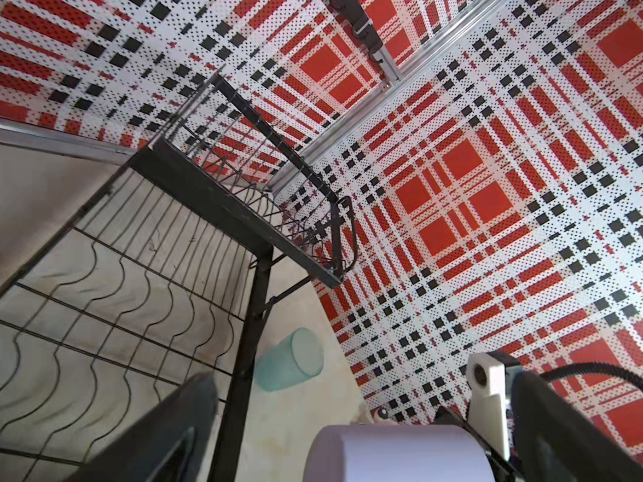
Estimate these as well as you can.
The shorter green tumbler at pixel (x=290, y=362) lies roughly 44.6 centimeters from the fingertips.
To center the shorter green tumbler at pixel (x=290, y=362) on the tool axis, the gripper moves 11.0 centimeters left and 32.9 centimeters down.
